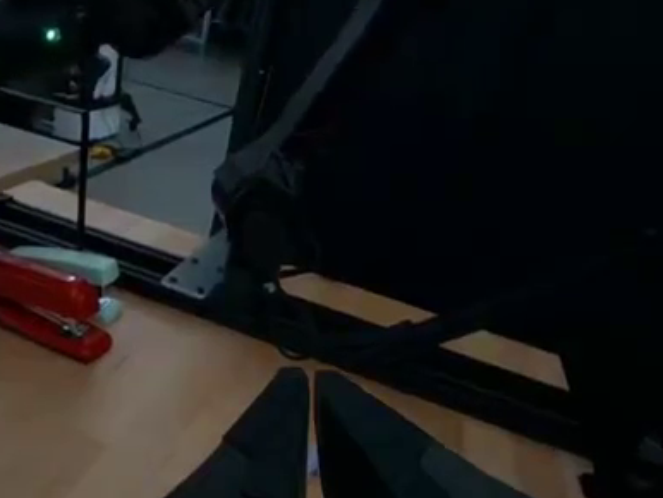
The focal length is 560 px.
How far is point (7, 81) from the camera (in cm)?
40.4
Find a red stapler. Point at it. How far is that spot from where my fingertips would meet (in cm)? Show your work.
Where the fingertips would meet: at (308, 392), depth ≈ 11.0 cm
Red stapler: at (40, 301), depth ≈ 48.0 cm
Forward = object depth - fingertip depth = 48.0 - 11.0 = 37.0 cm
Right of the fingertips ≈ -19.7 cm
Down from the fingertips ≈ -1.4 cm
Straight-line distance = √(forward² + right² + down²) = √(37.0² + (-19.7)² + (-1.4)²) = 41.9 cm
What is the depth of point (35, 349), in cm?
48.6
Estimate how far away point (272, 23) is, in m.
0.656
